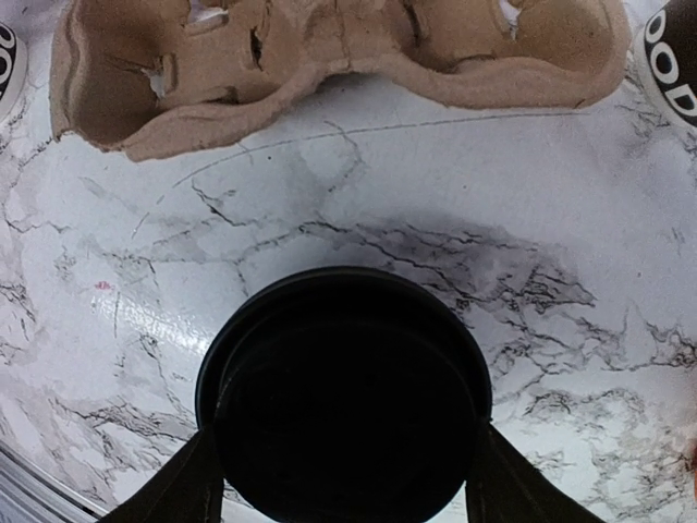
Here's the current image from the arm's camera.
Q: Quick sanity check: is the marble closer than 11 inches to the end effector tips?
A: yes
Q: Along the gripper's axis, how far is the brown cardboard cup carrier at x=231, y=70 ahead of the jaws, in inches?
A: 3.8 inches
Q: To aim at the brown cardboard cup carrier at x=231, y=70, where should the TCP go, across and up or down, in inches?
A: 1.8 inches to the left, 3.8 inches up
